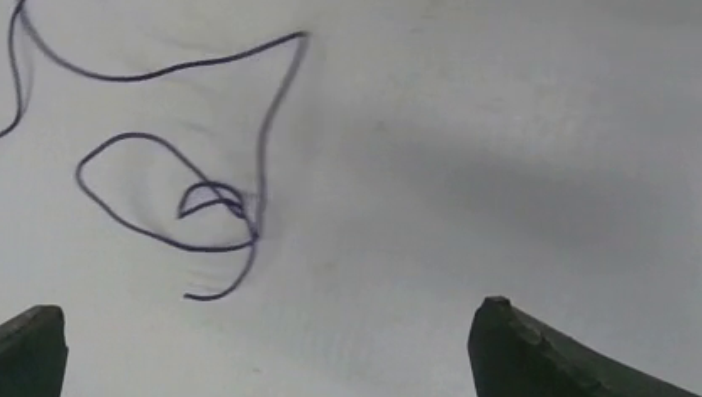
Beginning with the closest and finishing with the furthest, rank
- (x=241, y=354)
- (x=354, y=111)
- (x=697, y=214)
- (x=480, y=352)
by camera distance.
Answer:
(x=480, y=352), (x=697, y=214), (x=354, y=111), (x=241, y=354)

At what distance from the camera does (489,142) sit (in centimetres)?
24.0

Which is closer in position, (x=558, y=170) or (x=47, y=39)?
(x=558, y=170)

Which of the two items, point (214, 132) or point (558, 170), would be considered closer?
point (558, 170)

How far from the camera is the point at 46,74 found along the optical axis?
296mm

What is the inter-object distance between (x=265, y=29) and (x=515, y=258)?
0.117m

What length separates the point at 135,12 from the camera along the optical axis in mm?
278

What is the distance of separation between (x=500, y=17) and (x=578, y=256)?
7.8 centimetres

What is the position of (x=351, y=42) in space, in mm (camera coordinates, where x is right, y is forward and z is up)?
(-1, 251, 53)

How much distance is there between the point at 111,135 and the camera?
0.949ft

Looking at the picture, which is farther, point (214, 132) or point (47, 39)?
point (47, 39)

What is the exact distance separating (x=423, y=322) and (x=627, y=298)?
65 millimetres

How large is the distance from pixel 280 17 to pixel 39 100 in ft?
0.385

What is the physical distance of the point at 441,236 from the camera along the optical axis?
24.9 cm

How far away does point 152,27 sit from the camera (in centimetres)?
27.6

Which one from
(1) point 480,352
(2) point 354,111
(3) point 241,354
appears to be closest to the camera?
(1) point 480,352

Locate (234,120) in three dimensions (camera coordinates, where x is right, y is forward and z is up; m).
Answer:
(-0.044, 0.269, 0.030)

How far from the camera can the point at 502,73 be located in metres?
0.236

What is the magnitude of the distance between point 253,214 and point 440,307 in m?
0.076

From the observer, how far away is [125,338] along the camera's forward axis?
0.984ft

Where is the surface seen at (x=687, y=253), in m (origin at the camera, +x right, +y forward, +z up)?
(0.098, 0.225, -0.016)

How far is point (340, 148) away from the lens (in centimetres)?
25.7
